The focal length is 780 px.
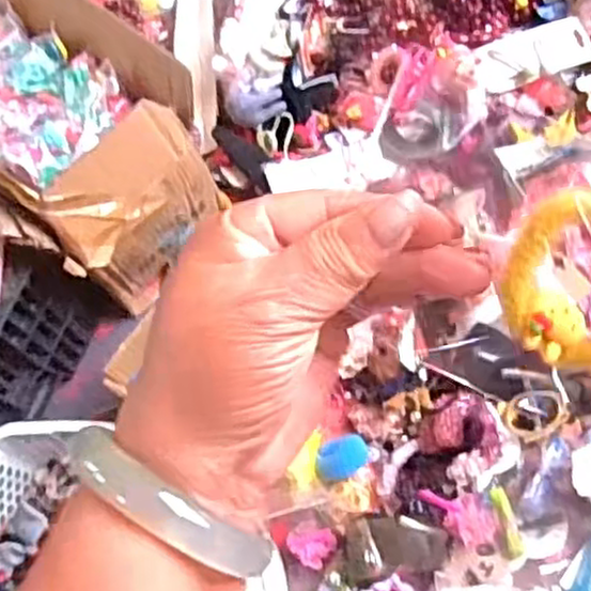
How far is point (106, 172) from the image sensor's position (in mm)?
687

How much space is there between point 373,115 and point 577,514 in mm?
472

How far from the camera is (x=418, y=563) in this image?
73.0 cm

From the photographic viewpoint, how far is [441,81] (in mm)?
852

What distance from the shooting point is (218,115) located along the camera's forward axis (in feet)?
3.04

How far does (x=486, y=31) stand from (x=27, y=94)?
0.52 metres

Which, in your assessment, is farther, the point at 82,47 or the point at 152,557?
the point at 82,47

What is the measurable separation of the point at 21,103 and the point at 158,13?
32.9cm

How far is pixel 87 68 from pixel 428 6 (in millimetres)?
403

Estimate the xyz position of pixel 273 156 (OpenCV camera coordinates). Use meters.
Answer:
(-0.026, -0.162, 0.897)

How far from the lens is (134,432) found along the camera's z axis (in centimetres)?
24.8

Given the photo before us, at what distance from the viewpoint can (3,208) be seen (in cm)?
67.5

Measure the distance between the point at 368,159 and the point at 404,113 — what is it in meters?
0.07

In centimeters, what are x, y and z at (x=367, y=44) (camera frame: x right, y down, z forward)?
(8.5, -30.2, 90.5)

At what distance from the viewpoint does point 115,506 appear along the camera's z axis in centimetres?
24.6

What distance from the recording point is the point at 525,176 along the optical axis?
0.78m

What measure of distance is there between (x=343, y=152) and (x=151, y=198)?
0.26 metres

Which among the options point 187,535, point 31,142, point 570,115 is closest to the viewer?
point 187,535

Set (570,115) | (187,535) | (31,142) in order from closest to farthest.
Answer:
(187,535) → (31,142) → (570,115)

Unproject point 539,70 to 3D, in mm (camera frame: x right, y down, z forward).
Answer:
(278, -257, 847)

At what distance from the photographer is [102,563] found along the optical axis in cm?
24.3

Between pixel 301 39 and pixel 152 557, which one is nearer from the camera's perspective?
pixel 152 557

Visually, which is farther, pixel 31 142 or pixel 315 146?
pixel 315 146
